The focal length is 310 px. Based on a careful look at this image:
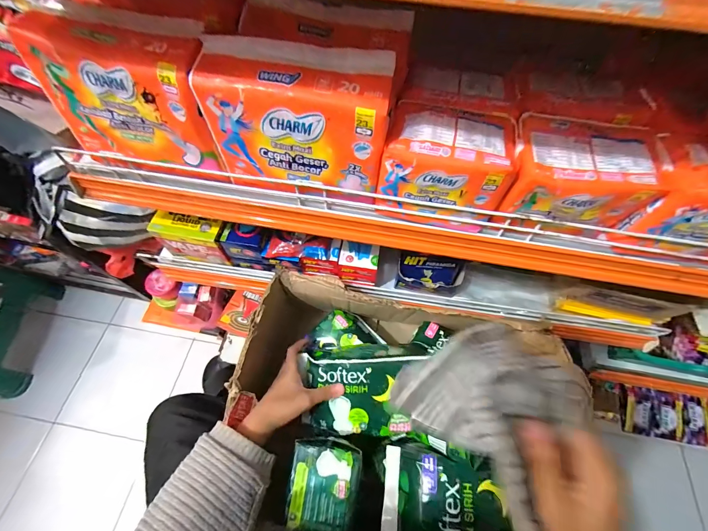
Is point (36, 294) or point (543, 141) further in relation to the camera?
point (36, 294)

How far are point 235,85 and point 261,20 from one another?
0.115 meters

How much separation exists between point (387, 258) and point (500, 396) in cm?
36.8

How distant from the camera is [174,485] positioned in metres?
0.318

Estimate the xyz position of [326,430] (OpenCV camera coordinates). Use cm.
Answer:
(-4.0, 23.6, 44.4)

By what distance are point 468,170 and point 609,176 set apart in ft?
0.410

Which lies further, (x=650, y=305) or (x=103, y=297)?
(x=103, y=297)

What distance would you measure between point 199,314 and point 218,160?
68.1 centimetres

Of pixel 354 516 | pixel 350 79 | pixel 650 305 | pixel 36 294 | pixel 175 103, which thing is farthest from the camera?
pixel 36 294

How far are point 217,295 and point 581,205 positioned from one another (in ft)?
2.929

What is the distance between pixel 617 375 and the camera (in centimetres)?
84.7

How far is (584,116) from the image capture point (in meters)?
0.338

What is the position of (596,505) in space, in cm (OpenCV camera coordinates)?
(15.7, 15.5, 20.0)

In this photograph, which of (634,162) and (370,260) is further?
(370,260)

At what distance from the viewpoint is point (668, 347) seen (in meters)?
0.638

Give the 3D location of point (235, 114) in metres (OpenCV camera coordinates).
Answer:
(-0.112, -0.143, 0.294)

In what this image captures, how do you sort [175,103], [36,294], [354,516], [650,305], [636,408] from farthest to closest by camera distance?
[36,294]
[636,408]
[354,516]
[650,305]
[175,103]

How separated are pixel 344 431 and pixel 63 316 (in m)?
1.170

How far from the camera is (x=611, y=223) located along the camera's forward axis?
1.091 ft

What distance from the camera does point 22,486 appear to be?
85.5 cm

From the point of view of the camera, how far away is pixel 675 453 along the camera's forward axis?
2.905 feet

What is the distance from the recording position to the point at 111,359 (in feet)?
3.396

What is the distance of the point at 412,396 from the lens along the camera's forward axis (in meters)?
0.279
